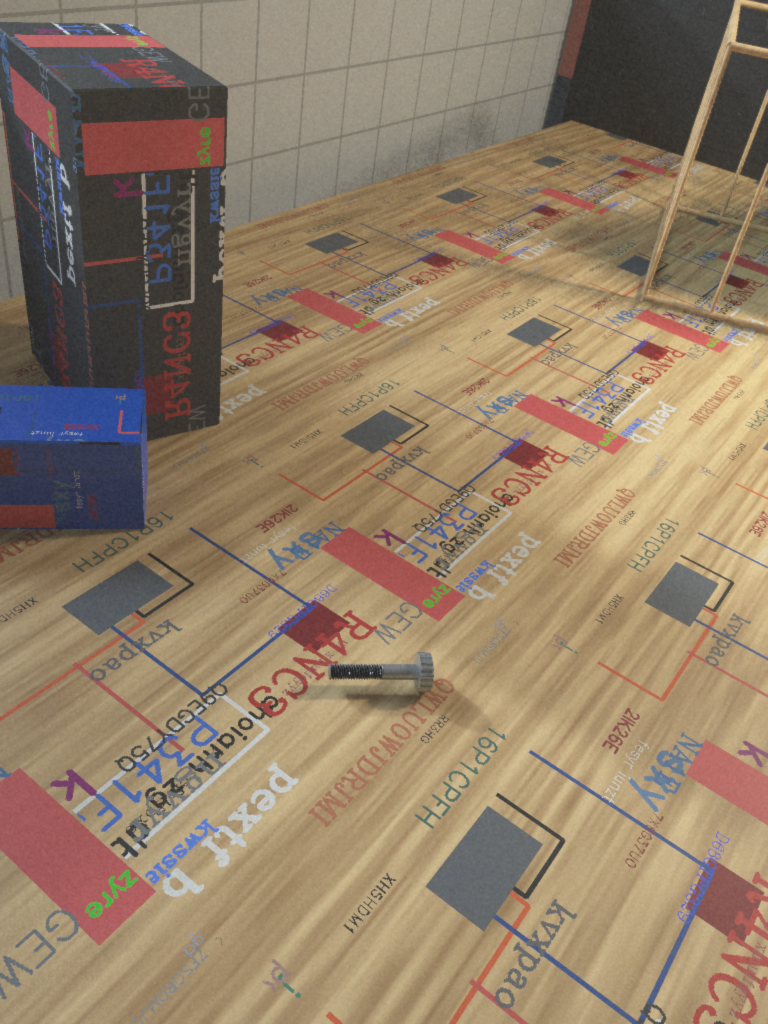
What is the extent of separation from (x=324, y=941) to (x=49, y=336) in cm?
31.1

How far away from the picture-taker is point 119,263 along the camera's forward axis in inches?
14.36

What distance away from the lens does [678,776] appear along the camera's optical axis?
0.32 metres

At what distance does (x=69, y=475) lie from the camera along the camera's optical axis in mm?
354

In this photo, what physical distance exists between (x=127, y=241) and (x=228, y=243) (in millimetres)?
269

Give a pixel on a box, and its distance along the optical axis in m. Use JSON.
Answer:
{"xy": [119, 213], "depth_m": 0.352}

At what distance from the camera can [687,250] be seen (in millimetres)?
733

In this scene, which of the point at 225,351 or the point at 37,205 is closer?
the point at 37,205

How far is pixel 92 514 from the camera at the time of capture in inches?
14.49

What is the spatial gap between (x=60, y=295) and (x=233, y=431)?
0.10 meters

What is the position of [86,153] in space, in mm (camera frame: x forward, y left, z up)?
(332, 111, 134)

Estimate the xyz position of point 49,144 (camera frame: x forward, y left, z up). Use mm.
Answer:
(352, 133, 146)

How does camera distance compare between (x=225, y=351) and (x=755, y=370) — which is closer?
(x=225, y=351)

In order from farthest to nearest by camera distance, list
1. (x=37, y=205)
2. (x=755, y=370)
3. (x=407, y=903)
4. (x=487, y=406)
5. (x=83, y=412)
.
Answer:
1. (x=755, y=370)
2. (x=487, y=406)
3. (x=37, y=205)
4. (x=83, y=412)
5. (x=407, y=903)

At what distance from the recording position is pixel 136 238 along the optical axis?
363 millimetres

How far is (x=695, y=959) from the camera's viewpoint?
264mm

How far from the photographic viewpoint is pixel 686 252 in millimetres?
729

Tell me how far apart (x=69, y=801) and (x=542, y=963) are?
0.15m
